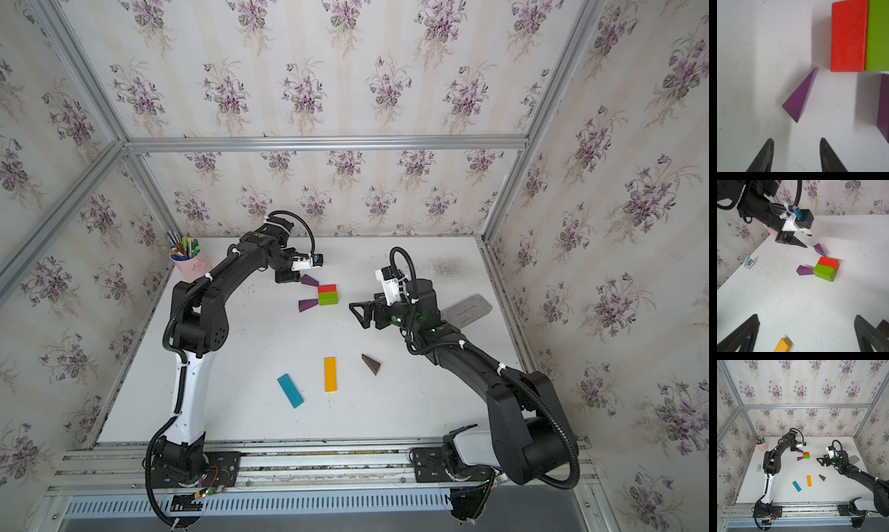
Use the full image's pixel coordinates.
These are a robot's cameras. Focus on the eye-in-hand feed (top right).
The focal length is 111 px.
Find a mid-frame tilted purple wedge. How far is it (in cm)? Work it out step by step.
Pixel: (799, 98)
Edge pixels: (789, 114), (816, 67)
Size in pixels = √((816 - 789)² + (114 - 67)²) = 54 px
Actual size ≈ 6.1 cm
Distance from the camera = focal length × actual size / size in pixels = 111 × 6.1 / 54 = 12.5 cm
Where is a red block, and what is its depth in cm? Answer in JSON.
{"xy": [848, 33], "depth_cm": 9.9}
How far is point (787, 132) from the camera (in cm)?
16.7
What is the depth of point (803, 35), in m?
0.140
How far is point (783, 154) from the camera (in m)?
0.175
